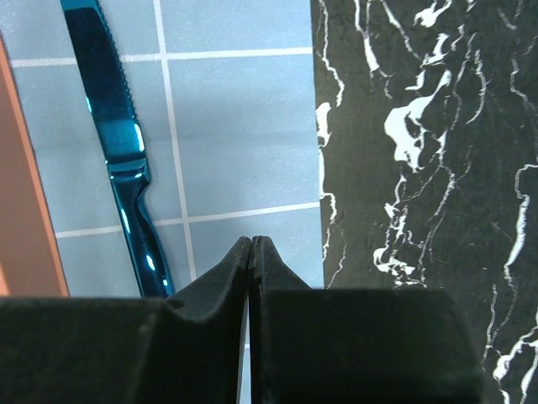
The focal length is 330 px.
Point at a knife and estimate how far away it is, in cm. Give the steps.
Pixel: (111, 107)
Endpoints: (104, 151), (143, 140)
Size in pixels = sqrt((143 - 104)^2 + (151 - 140)^2) = 41 px
Physical size: about 2.0 cm
Depth = focal length * physical size / size in pixels = 330 * 2.0 / 41 = 16.1 cm
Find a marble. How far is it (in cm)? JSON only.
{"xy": [426, 83], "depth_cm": 18.4}
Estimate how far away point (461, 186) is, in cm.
20.3
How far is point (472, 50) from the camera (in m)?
0.185
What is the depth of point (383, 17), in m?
0.172
